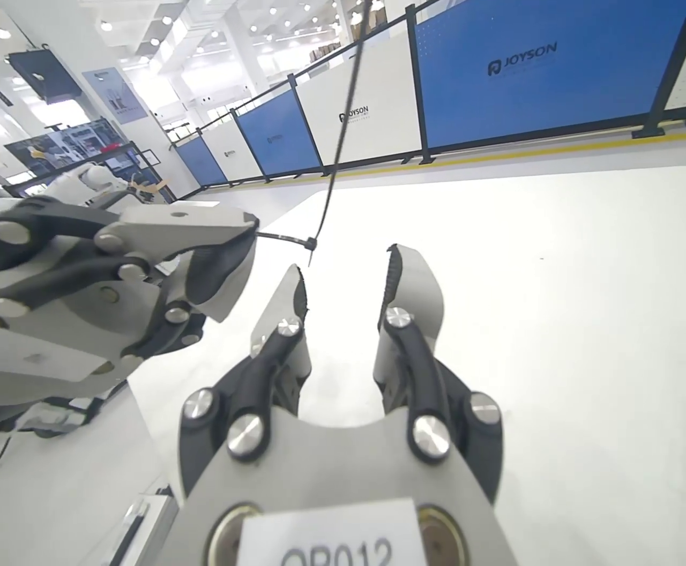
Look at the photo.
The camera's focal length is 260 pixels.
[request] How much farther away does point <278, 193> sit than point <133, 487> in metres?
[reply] 2.15 m.
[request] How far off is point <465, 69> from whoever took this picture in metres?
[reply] 1.77 m.
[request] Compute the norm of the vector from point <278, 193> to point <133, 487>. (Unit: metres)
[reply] 2.80 m.
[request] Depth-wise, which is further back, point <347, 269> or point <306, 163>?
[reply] Point <306, 163>.
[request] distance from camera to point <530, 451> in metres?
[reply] 0.15 m.
